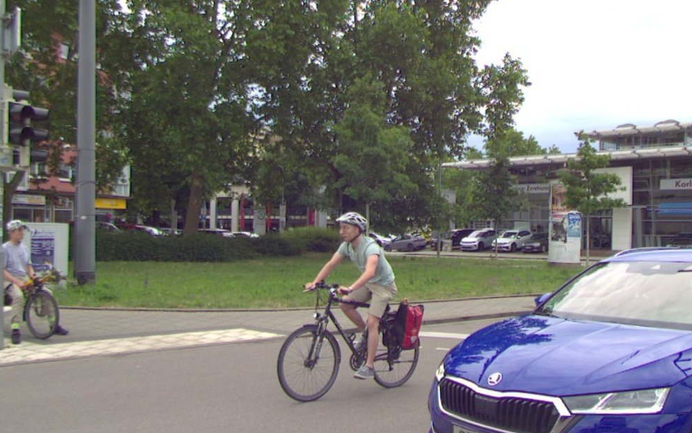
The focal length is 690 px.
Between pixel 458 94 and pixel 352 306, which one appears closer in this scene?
pixel 352 306

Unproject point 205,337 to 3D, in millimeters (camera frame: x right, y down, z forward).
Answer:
(-2112, 1754, 10451)

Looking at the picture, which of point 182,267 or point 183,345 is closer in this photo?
point 183,345

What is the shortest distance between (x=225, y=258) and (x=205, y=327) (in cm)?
1971

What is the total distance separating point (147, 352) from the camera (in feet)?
30.1

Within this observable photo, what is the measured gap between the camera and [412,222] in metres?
37.4

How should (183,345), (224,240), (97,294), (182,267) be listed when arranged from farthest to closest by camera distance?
(224,240) → (182,267) → (97,294) → (183,345)

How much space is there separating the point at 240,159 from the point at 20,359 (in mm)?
26678

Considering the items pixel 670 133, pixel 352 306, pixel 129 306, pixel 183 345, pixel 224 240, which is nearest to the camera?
pixel 352 306

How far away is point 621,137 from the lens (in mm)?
64150

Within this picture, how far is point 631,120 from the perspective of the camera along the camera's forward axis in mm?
61227

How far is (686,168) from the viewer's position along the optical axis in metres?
55.2

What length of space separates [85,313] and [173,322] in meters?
1.68

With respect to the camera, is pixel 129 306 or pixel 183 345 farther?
pixel 129 306

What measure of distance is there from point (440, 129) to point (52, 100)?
1717cm

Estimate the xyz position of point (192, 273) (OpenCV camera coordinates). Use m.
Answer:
(-5.03, 1.83, 22.83)

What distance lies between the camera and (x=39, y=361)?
855 cm

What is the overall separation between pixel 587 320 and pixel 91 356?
22.1ft

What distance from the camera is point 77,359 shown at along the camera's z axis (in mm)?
8793

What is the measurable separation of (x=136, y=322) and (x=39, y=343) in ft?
6.40

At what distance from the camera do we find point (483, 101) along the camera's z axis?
33589 millimetres

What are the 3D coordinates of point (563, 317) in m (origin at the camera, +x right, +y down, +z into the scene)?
(1.47, 0.66, 4.68)

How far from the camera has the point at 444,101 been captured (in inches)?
1351
